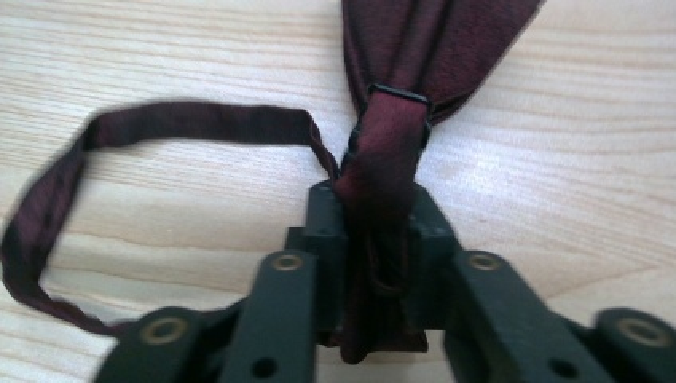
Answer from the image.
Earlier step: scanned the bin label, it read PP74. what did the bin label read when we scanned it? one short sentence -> The bin label read PP74.
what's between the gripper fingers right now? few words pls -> dark red fabric, looks like a necktie
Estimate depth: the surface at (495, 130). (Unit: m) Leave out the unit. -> 0.117
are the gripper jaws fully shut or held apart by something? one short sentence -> The jaws are held apart by the fabric between them.
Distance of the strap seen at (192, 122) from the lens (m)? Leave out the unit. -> 0.120
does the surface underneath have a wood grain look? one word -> Yes
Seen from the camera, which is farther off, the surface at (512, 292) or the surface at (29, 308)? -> surface at (29, 308)
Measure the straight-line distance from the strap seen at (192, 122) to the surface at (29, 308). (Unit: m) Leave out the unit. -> 0.083
